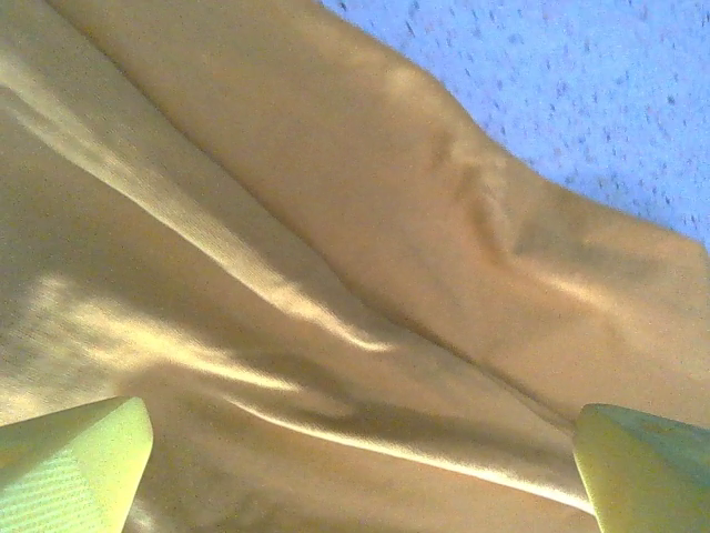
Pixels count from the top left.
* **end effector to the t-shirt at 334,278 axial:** 6 centimetres
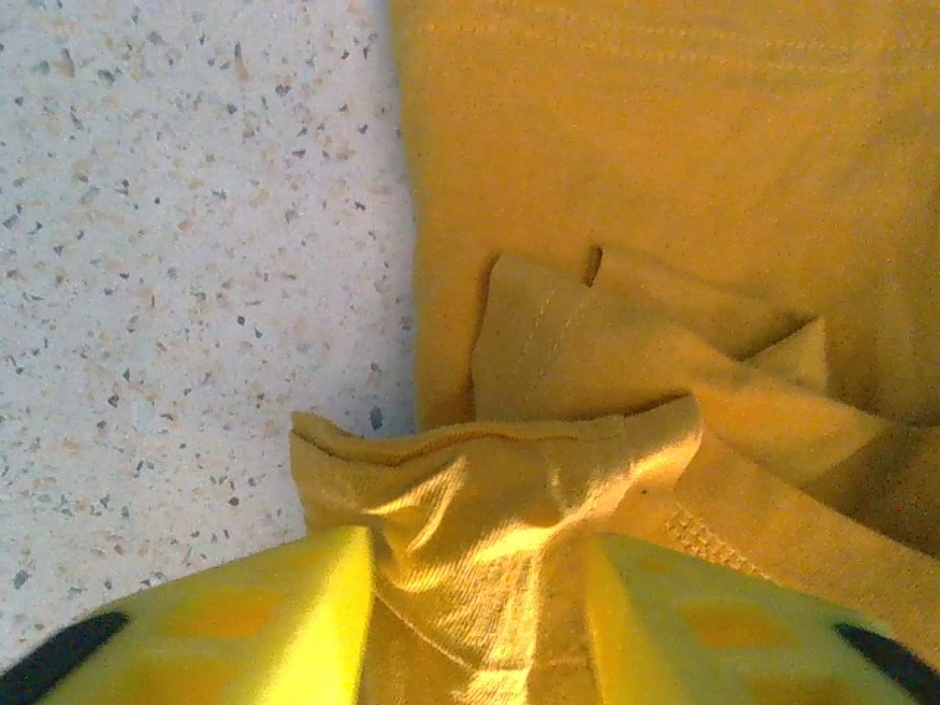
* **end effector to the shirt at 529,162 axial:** 8 centimetres
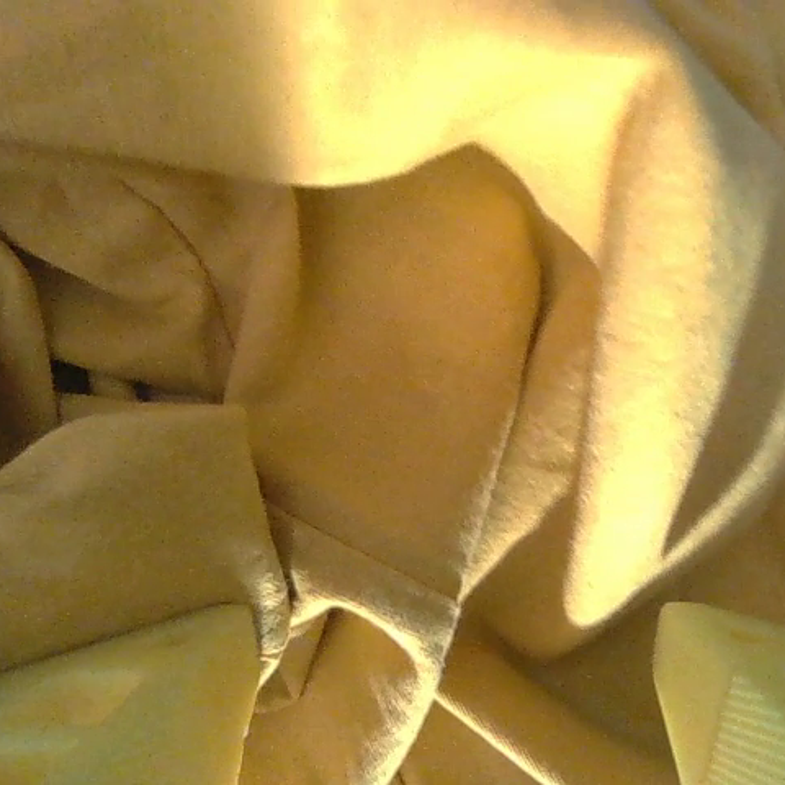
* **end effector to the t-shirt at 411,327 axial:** 3 centimetres
